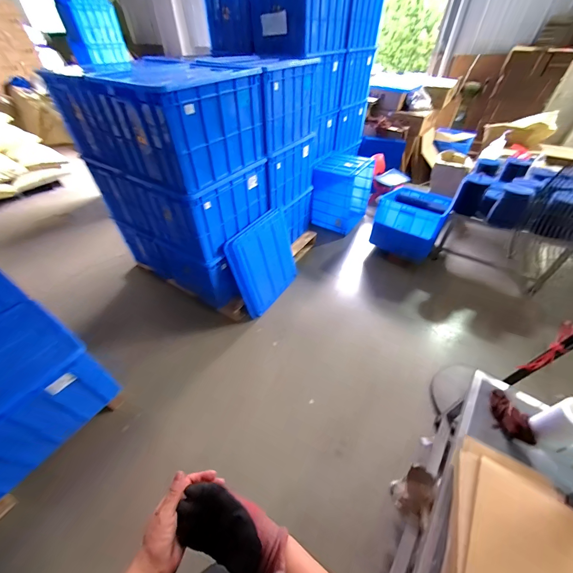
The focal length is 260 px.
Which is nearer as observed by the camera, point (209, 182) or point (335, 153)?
point (209, 182)

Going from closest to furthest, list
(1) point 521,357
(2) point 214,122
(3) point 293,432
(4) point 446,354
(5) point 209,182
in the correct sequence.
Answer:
(2) point 214,122, (5) point 209,182, (1) point 521,357, (4) point 446,354, (3) point 293,432

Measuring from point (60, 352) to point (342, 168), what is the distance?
7.432 feet

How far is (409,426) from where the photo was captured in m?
1.62

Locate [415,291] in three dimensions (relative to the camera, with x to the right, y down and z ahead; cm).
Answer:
(99.6, 4.1, 204.3)

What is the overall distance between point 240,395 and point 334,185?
1845 mm

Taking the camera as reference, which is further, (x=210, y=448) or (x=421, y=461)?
(x=210, y=448)

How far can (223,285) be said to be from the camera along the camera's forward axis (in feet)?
5.43

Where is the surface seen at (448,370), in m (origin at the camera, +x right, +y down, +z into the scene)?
(0.914, 0.472, 1.490)

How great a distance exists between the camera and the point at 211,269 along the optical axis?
4.925 feet

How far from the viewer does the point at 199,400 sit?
5.484ft

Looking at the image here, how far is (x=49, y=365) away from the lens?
104.0cm

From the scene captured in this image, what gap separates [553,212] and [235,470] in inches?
105.34

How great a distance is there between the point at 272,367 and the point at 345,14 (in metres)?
2.63

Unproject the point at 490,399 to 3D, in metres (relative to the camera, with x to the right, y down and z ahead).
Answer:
(0.774, 0.429, 1.005)

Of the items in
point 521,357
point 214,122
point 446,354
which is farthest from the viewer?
point 446,354

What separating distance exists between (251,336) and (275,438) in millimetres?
737

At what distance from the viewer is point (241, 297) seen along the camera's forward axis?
67.33 inches

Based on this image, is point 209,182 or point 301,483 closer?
point 209,182

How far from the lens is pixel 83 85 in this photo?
43.57 inches

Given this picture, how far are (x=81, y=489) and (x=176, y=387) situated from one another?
0.59 m

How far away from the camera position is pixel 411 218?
2.02 meters

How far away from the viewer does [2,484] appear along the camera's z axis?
1.02 m
